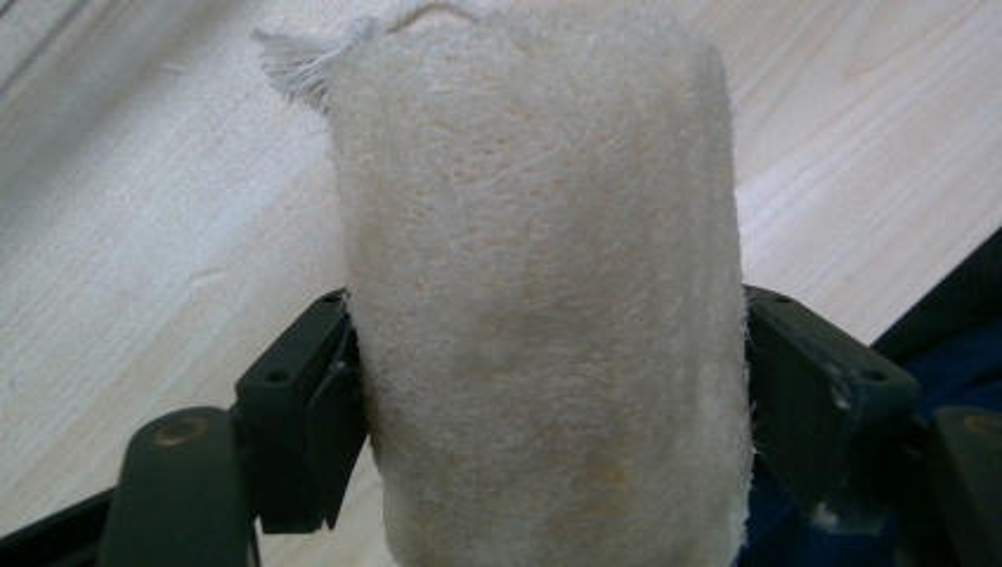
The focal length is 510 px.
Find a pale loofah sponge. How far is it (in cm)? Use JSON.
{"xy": [542, 296], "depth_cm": 6.4}
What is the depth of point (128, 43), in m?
0.10
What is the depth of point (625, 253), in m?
0.06
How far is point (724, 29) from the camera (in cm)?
12.1
